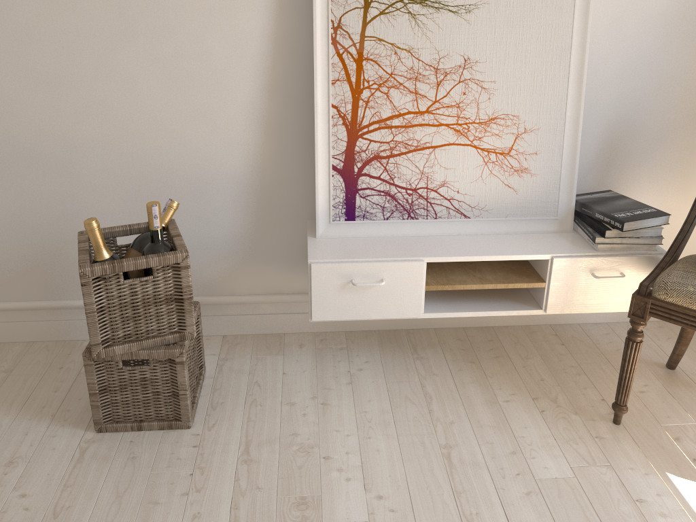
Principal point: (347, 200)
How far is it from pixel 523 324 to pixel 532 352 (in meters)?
0.18

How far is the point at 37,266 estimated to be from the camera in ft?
6.81

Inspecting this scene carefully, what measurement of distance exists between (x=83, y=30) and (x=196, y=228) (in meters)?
0.72

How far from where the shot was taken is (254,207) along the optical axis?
2061mm

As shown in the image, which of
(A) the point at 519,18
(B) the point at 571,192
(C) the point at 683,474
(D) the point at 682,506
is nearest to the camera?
(D) the point at 682,506

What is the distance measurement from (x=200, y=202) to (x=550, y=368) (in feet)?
4.32

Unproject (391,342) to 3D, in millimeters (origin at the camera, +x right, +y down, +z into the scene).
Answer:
(159, 513, 2171)

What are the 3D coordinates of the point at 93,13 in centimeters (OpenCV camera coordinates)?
(-77, -56, 181)

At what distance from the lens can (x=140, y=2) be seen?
5.95ft

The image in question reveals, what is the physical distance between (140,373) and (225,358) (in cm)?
43

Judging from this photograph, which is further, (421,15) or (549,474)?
(421,15)

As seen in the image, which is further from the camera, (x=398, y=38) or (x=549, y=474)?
(x=398, y=38)

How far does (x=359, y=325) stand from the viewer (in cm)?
223

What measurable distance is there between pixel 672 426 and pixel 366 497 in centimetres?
95

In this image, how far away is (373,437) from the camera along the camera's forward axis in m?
1.71

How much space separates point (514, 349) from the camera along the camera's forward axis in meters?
2.13

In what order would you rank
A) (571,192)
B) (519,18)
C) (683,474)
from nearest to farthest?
(683,474) < (519,18) < (571,192)

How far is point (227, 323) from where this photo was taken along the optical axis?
86.2 inches

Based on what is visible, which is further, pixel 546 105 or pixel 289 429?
pixel 546 105

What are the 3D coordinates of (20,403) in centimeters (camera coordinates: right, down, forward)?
(-101, 62, 184)

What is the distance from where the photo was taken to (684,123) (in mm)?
2072

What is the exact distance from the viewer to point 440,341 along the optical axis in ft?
7.15

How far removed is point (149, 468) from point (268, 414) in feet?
1.18
